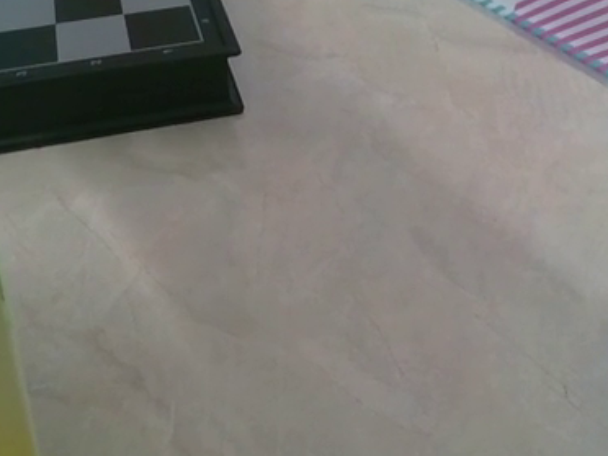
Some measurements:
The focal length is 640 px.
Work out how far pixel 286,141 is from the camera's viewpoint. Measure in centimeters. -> approximately 37.3 cm
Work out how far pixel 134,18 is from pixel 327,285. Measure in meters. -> approximately 0.202 m
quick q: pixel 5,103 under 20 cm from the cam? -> nope
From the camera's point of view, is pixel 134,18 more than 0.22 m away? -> yep
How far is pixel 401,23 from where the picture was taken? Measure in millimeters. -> approximately 460 mm
